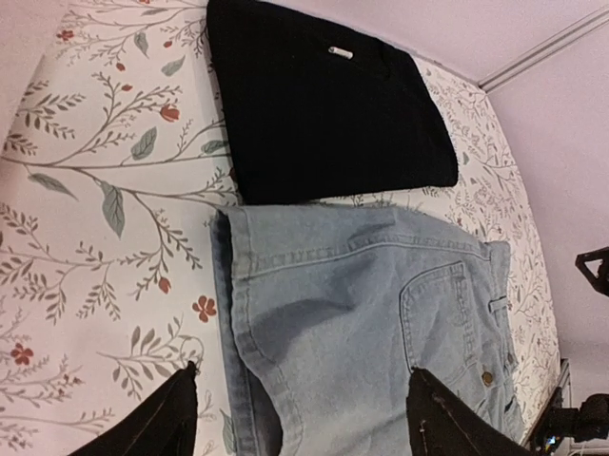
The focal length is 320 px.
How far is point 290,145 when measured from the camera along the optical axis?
26.5 centimetres

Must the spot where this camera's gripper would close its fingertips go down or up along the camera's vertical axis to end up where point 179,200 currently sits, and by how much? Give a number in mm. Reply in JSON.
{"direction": "up", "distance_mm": 68}

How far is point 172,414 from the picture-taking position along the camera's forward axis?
0.073 m

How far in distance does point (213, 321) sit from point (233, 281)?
1.30 inches

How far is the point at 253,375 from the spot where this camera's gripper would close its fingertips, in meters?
0.129

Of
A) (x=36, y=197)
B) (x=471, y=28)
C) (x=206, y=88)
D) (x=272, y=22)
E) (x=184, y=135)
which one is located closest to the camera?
(x=36, y=197)

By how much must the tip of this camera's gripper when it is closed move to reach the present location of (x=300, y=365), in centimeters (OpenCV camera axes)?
(-0.1, 4.7, 11.9)

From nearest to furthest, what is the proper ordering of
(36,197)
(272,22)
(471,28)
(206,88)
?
(36,197), (206,88), (272,22), (471,28)

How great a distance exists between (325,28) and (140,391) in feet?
1.323

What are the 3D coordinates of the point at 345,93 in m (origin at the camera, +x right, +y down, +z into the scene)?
(0.047, -0.137, 0.322)

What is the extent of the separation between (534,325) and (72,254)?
680mm

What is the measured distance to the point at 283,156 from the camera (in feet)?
0.849

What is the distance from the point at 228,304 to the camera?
0.215 metres

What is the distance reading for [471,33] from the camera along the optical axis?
48.3cm

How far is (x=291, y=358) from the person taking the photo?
0.211 meters

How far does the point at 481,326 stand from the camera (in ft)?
1.163

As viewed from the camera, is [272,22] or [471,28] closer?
[272,22]

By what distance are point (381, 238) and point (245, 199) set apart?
0.428ft

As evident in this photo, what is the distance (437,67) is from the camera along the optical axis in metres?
0.523

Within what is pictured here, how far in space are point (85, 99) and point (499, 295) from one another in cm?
50.7

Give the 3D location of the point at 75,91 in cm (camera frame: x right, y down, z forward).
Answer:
(-17.1, -10.0, 19.1)

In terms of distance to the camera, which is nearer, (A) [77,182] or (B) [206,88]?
(A) [77,182]

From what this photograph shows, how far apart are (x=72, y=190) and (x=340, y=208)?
21.3cm

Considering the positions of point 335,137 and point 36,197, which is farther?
point 335,137

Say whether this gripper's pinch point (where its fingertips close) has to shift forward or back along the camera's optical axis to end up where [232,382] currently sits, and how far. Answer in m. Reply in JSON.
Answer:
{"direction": "forward", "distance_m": 0.105}

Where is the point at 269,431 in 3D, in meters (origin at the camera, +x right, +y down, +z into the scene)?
(-0.023, 0.148, 0.197)

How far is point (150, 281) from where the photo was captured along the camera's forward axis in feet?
0.630
